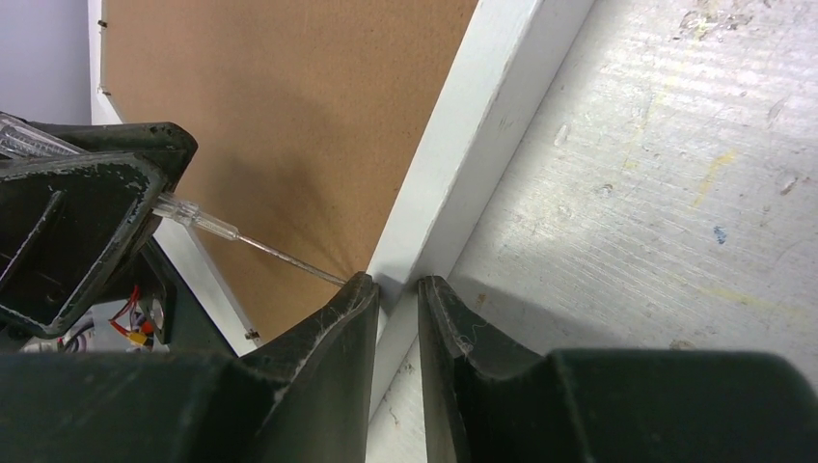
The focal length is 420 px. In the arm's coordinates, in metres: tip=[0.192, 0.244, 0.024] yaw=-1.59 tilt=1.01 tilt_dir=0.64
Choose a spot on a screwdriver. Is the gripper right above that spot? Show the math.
Screwdriver: pixel (26, 142)
Spot straight below the gripper: (397, 282)
Offset right in the image ≈ -0.099 m
Offset up in the image ≈ 0.050 m
Image right, in the arm's axes = (cos(yaw), sin(yaw)) = (cos(-1.59), sin(-1.59)) = (-0.019, -1.000)
Image up, in the arm's axes = (-sin(yaw), cos(yaw)) = (1.000, -0.019)
Move = offset right × image right + offset up × image up = -0.099 × (-0.019, -1.000) + 0.050 × (1.000, -0.019) = (0.052, 0.098) m
Goal = tip + move = (0.192, 0.244) + (0.052, 0.098) = (0.244, 0.342) m
Distance to move = √(0.052² + 0.098²) = 0.111 m
Lined up (within 0.02 m)? 0.111 ≥ 0.02, so no
